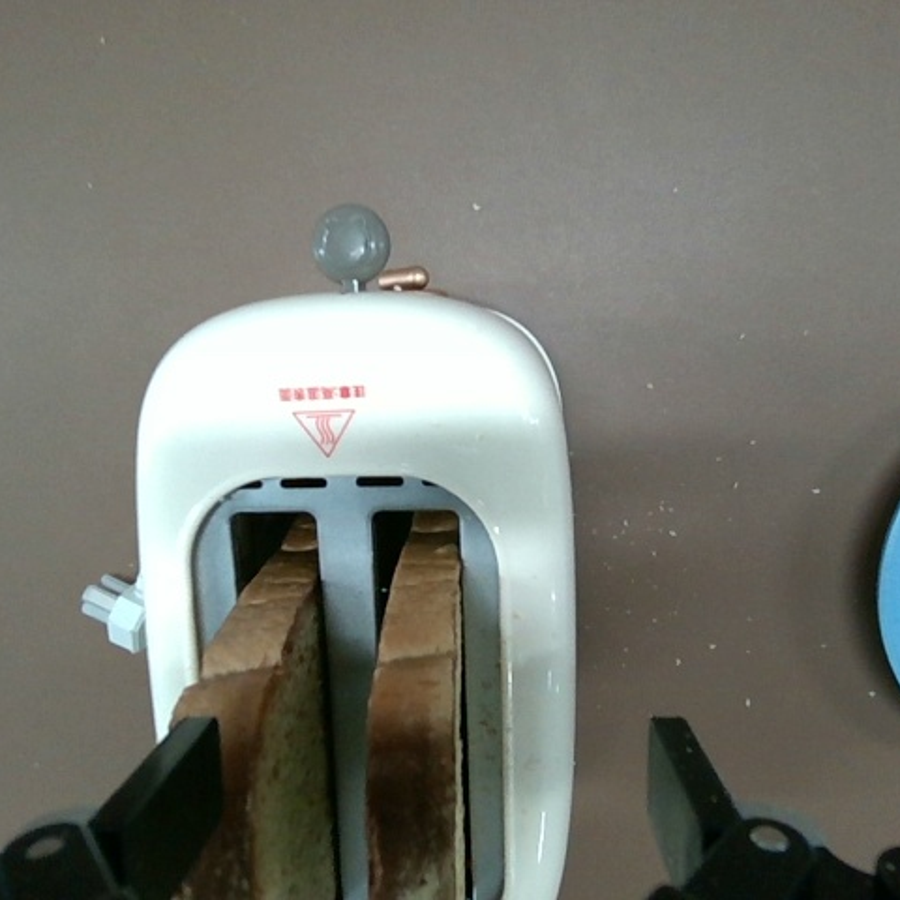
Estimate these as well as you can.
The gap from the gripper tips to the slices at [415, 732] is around 1.6 centimetres.
